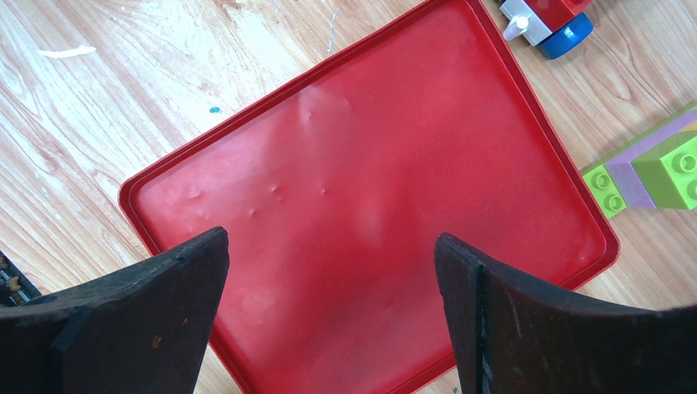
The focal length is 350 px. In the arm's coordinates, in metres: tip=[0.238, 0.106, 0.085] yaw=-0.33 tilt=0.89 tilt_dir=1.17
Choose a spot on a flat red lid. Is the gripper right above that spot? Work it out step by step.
Flat red lid: pixel (371, 164)
Spot straight below the gripper: (328, 225)
Gap right in the picture: about 0.027 m
Gap up in the picture: about 0.038 m
Picture right, in the arm's axes = (cos(yaw), sin(yaw)) = (cos(-0.33), sin(-0.33)) = (0.946, -0.324)
Picture up, in the arm's axes = (-sin(yaw), cos(yaw)) = (0.324, 0.946)
Move = gap right * picture right + gap up * picture up = 0.027 * (0.946, -0.324) + 0.038 * (0.324, 0.946) = (0.038, 0.027) m
New position = tip + move = (0.238, 0.106) + (0.038, 0.027) = (0.276, 0.133) m
Distance to move = sqrt(0.038^2 + 0.027^2) = 0.047 m
Lined up (within 0.02 m)? 0.047 >= 0.02, so no
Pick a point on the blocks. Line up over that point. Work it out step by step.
Blocks: pixel (650, 173)
Spot straight below the gripper: (328, 225)
Gap right in the picture: about 0.175 m
Gap up in the picture: about 0.028 m
Picture right, in the arm's axes = (cos(yaw), sin(yaw)) = (cos(-0.33), sin(-0.33)) = (0.946, -0.324)
Picture up, in the arm's axes = (-sin(yaw), cos(yaw)) = (0.324, 0.946)
Move = gap right * picture right + gap up * picture up = 0.175 * (0.946, -0.324) + 0.028 * (0.324, 0.946) = (0.175, -0.030) m
New position = tip + move = (0.238, 0.106) + (0.175, -0.030) = (0.413, 0.076) m
Distance to move = sqrt(0.175^2 + (-0.030)^2) = 0.178 m
Lined up to begin with (within 0.02 m)? 0.178 >= 0.02, so no
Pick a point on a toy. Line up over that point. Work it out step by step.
Toy: pixel (551, 20)
Spot straight below the gripper: (328, 225)
Gap right in the picture: about 0.123 m
Gap up in the picture: about 0.113 m
Picture right, in the arm's axes = (cos(yaw), sin(yaw)) = (cos(-0.33), sin(-0.33)) = (0.946, -0.324)
Picture up, in the arm's axes = (-sin(yaw), cos(yaw)) = (0.324, 0.946)
Move = gap right * picture right + gap up * picture up = 0.123 * (0.946, -0.324) + 0.113 * (0.324, 0.946) = (0.153, 0.067) m
New position = tip + move = (0.238, 0.106) + (0.153, 0.067) = (0.391, 0.173) m
Distance to move = sqrt(0.153^2 + 0.067^2) = 0.167 m
Lined up to begin with (within 0.02 m)? 0.167 >= 0.02, so no
